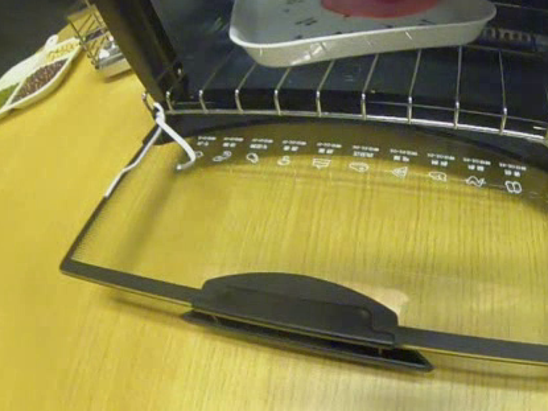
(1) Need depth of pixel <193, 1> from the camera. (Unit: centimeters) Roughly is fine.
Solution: 25 centimeters
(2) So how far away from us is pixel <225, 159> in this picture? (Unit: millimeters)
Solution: 257 millimeters
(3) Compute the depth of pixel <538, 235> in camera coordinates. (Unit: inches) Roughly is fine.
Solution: 7 inches
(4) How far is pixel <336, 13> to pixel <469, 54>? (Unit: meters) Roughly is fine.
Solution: 0.10 meters
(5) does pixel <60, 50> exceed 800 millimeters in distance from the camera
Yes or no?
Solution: no
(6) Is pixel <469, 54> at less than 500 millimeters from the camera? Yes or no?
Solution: yes
